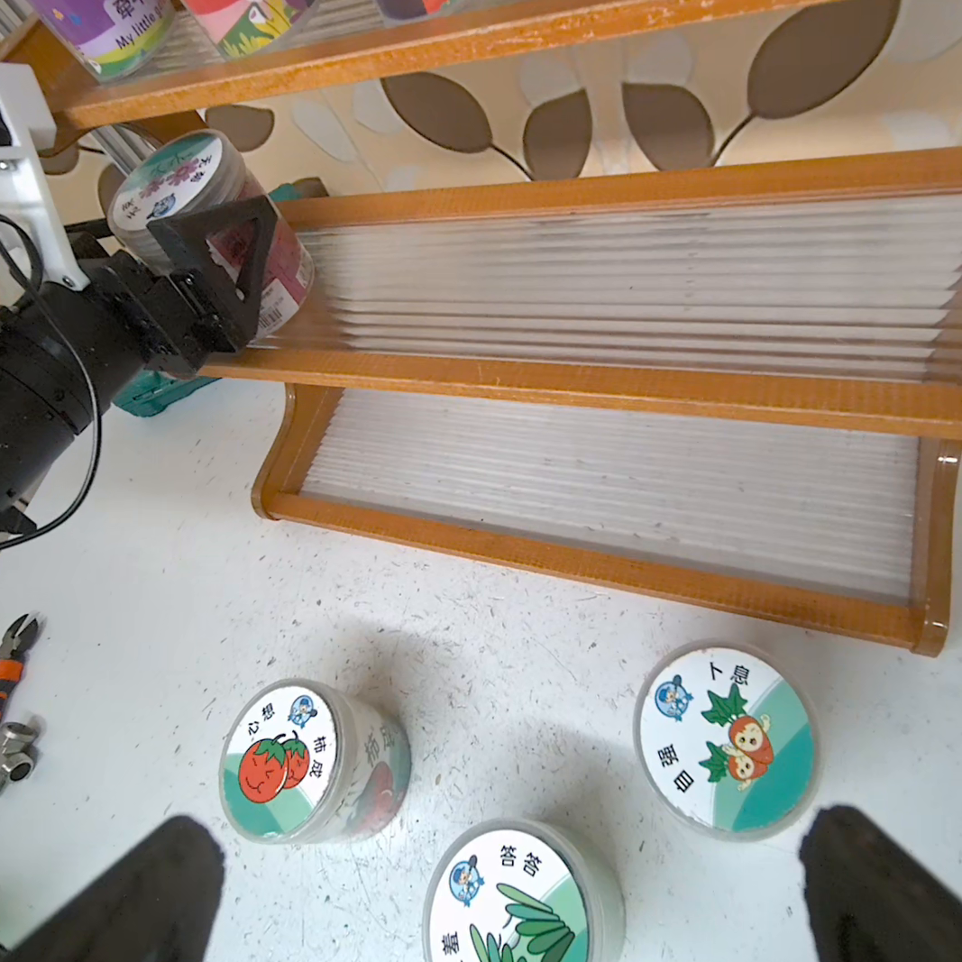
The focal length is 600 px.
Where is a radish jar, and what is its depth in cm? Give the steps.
Pixel: (725, 737)
Opposite edges: (665, 800), (790, 684)
Size in the image = √((790 - 665)² + (800 - 684)²) = 171 px
True size ≈ 7.6 cm
Distance = focal length · true size / size in the image = 600 · 7.6 / 171 = 26.7 cm
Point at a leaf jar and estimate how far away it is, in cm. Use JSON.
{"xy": [508, 934], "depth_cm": 27.2}
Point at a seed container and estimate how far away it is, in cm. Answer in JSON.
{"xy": [172, 187], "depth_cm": 34.5}
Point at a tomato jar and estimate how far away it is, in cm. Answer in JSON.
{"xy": [279, 765], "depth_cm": 34.3}
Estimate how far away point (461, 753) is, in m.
0.401
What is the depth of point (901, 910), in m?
0.072
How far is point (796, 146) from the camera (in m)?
0.495
